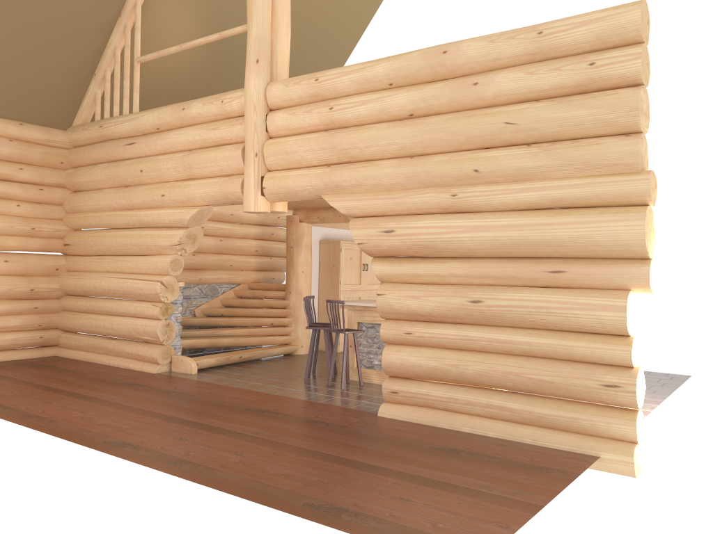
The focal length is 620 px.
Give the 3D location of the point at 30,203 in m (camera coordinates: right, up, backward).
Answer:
(-6.10, 1.19, -11.56)

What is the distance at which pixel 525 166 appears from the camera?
6.59 m

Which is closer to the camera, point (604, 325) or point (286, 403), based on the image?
point (604, 325)

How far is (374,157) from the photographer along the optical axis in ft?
25.9

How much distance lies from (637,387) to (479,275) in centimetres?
199

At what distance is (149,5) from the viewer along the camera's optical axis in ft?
37.5

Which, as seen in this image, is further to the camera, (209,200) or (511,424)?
(209,200)

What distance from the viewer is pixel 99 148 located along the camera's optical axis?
11411 millimetres

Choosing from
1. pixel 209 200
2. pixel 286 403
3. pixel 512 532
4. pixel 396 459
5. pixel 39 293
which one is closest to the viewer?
pixel 512 532

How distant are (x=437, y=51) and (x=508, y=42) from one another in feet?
2.88

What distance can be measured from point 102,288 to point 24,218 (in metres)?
2.12

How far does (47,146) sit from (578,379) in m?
10.5

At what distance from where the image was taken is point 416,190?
7.46 metres

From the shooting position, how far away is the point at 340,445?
6246mm

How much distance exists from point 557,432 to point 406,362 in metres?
1.88

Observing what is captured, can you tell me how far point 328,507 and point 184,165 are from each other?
22.3 feet

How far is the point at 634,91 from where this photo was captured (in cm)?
603

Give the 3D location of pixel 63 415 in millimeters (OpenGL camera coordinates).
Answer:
(-3441, -1747, -7257)

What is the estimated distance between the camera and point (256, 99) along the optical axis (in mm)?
8918

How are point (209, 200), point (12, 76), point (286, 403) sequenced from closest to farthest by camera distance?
point (286, 403), point (209, 200), point (12, 76)

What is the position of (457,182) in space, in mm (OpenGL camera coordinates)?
(1164, 978, -7141)

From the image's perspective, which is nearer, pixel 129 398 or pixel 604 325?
pixel 604 325

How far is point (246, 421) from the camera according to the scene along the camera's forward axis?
7.13m
